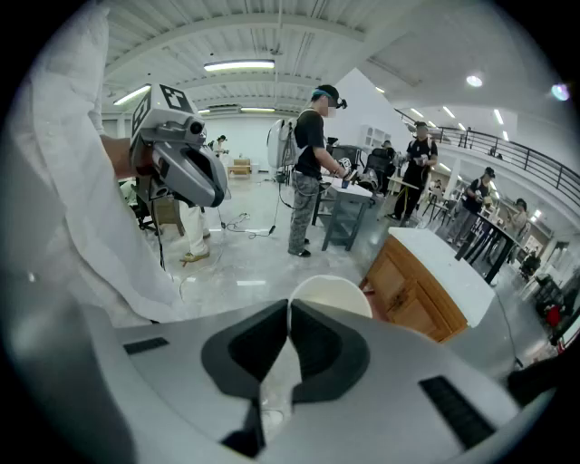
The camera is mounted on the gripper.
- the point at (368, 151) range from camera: 2.63 metres.
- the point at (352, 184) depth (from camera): 1.49 metres.
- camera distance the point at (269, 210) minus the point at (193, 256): 1.17 metres.
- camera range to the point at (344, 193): 1.26 metres.
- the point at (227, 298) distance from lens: 0.99 metres.
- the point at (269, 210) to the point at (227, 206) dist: 0.81 metres.
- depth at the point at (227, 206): 2.43 metres.
